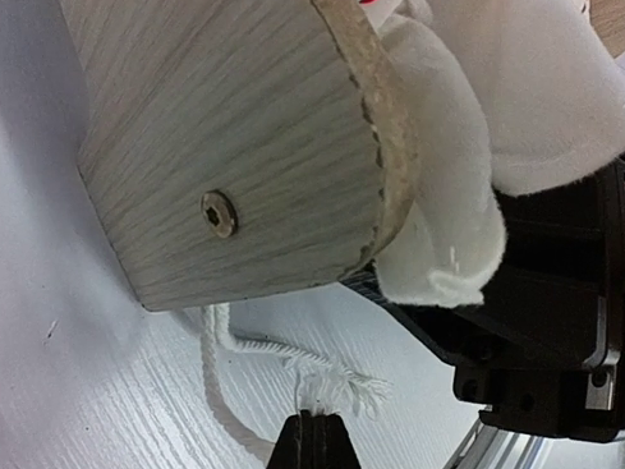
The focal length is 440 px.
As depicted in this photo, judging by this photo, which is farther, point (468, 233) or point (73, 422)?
point (73, 422)

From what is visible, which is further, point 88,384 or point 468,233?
point 88,384

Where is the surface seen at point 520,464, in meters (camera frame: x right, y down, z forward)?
(0.193, 0.217, 0.337)

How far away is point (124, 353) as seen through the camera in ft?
0.563

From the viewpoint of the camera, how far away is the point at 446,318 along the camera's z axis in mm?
140

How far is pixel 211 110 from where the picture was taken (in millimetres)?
93

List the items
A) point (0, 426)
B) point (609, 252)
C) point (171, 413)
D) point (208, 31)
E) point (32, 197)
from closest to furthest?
1. point (208, 31)
2. point (609, 252)
3. point (0, 426)
4. point (32, 197)
5. point (171, 413)

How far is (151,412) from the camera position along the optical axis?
0.567ft

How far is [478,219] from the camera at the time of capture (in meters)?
0.083

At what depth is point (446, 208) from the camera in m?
0.085

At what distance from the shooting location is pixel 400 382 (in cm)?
27.3

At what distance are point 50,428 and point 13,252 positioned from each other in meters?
0.073

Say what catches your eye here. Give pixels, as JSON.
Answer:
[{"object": "white cord", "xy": [303, 362]}]

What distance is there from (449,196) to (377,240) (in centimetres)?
1.8

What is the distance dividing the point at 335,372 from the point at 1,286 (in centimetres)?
17.7

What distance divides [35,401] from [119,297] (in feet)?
0.195

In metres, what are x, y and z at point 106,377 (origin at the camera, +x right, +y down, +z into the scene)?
(-0.087, 0.061, 0.164)

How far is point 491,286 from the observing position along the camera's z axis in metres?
0.106
